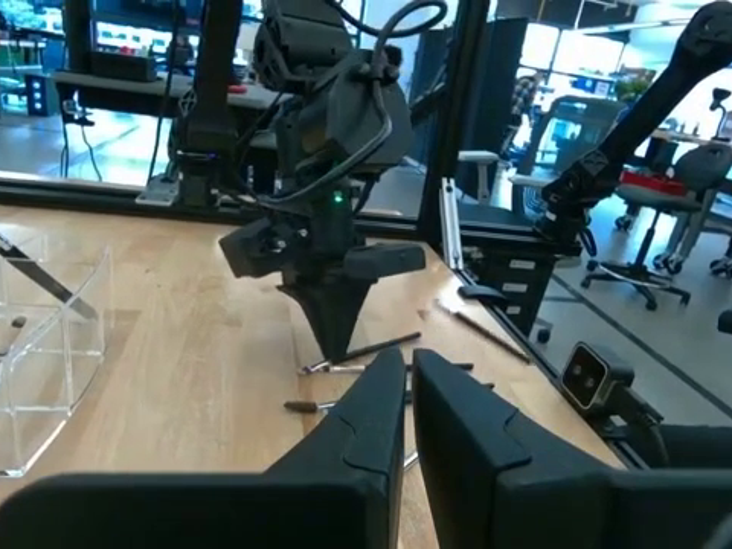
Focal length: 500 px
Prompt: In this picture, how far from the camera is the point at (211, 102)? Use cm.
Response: Roughly 65.7 cm

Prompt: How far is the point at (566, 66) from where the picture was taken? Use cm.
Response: Roughly 433.1 cm

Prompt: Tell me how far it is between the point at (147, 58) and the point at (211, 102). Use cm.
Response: Roughly 53.1 cm

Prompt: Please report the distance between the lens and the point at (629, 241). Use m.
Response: Roughly 3.811 m

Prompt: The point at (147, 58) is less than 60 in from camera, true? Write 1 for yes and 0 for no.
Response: 1

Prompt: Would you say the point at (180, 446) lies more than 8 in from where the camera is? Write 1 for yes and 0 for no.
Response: 1

